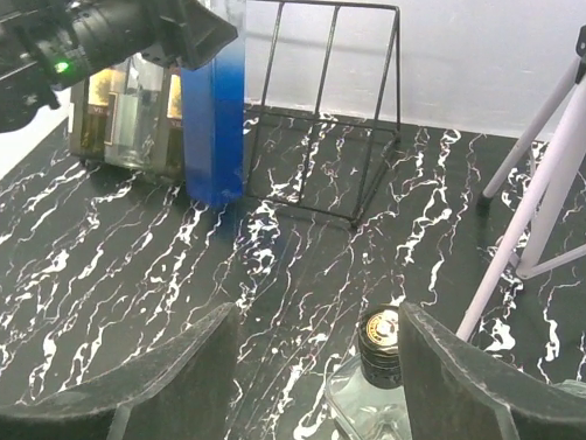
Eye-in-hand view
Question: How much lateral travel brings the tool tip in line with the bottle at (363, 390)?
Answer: Right: 1.1 inches.

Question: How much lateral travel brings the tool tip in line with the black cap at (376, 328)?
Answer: Right: 1.1 inches.

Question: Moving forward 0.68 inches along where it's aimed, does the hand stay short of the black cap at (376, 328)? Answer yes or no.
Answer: Yes.

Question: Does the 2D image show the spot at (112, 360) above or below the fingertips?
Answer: Below.

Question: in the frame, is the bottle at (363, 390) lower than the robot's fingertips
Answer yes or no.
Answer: Yes.

